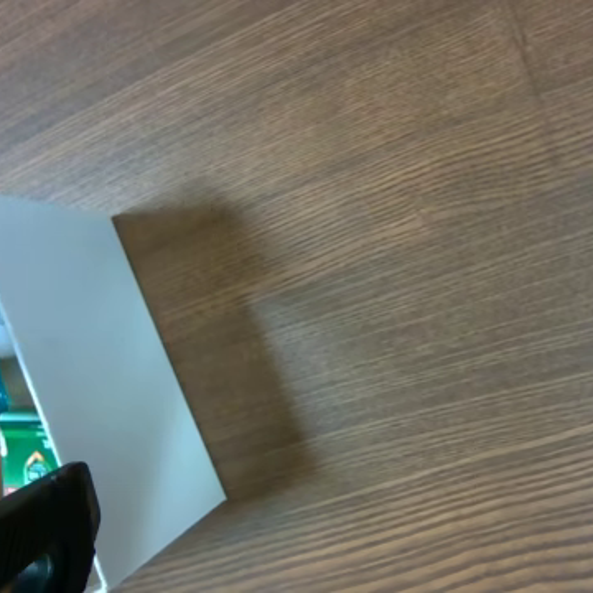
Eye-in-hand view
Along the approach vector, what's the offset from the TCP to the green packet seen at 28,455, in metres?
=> 0.167 metres
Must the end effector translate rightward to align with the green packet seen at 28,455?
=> no
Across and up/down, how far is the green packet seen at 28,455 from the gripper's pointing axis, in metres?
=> left by 0.196 metres, then down by 0.141 metres
